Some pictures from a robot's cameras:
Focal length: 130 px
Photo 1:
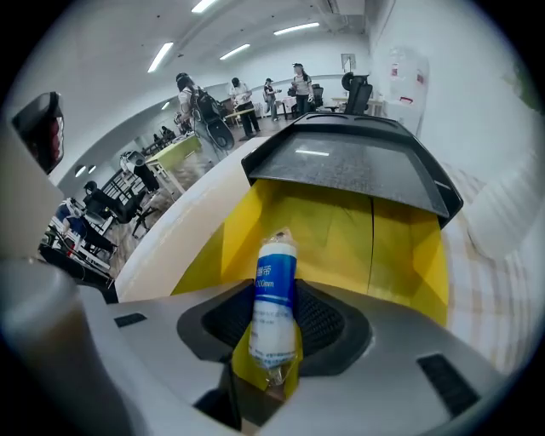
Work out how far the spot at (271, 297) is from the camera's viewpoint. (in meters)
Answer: about 0.083 meters
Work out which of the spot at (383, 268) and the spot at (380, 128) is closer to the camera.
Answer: the spot at (383, 268)
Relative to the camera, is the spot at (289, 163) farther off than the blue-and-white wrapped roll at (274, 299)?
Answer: yes
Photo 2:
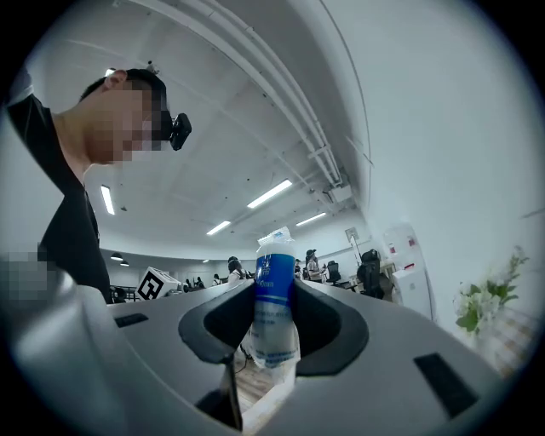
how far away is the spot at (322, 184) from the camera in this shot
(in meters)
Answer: about 3.744 meters
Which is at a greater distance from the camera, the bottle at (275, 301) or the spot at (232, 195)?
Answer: the spot at (232, 195)
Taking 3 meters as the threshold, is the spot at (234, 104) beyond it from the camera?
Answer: no
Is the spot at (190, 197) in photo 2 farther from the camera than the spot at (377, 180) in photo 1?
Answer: yes
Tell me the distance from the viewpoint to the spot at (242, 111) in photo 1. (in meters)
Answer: about 2.720 meters
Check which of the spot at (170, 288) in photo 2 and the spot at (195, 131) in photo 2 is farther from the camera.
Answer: the spot at (195, 131) in photo 2
